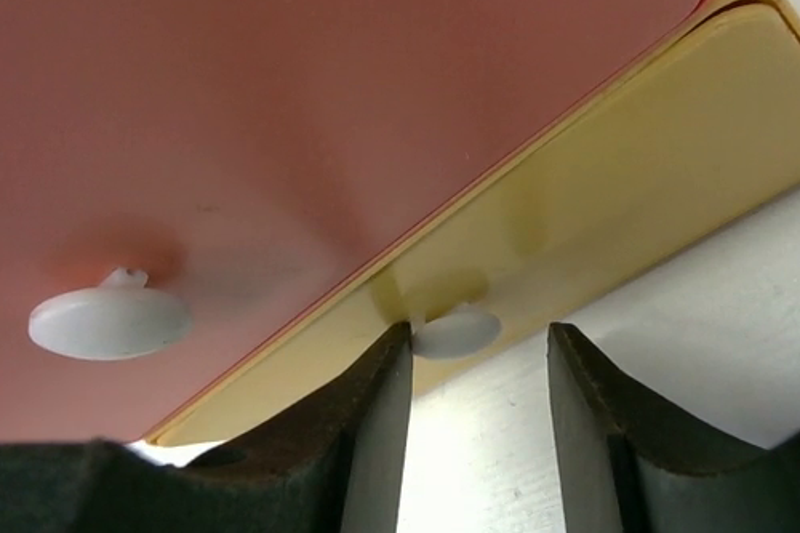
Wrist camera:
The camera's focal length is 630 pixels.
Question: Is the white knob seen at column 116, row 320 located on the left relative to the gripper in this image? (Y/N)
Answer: Y

